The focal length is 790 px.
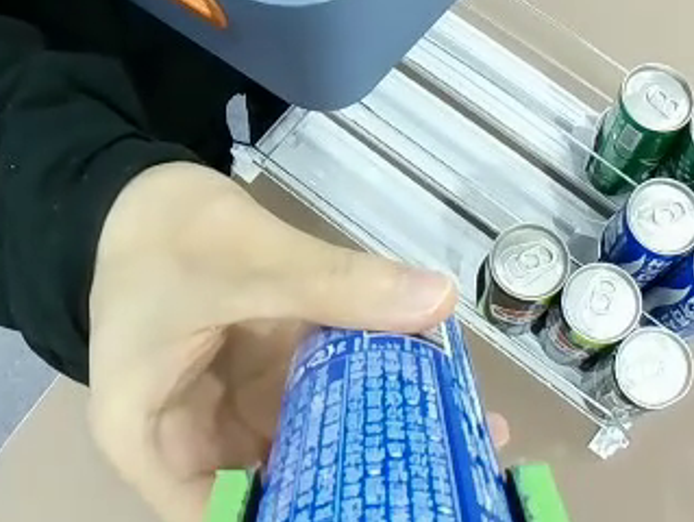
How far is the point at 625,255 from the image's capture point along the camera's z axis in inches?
19.65

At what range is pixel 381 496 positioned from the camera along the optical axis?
0.112 metres

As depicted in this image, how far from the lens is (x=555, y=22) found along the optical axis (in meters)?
0.666

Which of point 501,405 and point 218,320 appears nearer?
point 218,320

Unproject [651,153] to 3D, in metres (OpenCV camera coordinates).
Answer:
(0.213, -0.076, 0.516)

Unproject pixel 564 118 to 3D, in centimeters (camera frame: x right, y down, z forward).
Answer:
(18.3, -12.1, 63.7)

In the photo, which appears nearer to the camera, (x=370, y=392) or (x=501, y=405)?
(x=370, y=392)

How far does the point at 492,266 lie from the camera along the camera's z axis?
48.7cm

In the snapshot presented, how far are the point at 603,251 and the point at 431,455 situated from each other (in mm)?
447

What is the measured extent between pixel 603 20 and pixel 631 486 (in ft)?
1.338

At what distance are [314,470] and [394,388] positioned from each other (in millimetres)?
30

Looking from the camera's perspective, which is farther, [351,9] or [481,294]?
[481,294]

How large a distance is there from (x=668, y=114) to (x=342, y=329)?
0.385 metres

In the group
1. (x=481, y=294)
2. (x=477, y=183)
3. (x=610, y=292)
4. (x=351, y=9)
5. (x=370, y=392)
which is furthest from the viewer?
(x=477, y=183)

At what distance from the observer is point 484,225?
2.030ft

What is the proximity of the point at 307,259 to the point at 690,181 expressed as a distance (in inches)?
15.95

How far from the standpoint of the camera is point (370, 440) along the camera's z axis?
129mm

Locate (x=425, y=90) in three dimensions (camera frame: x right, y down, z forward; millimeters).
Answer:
(66, -146, 654)

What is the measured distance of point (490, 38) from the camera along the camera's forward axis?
66.5 centimetres

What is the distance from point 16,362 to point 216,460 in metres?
1.473

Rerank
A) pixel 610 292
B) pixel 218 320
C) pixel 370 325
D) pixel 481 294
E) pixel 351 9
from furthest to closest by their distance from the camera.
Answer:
pixel 481 294 → pixel 610 292 → pixel 351 9 → pixel 218 320 → pixel 370 325

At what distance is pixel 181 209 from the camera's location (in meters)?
0.236

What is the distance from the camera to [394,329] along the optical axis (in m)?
0.187
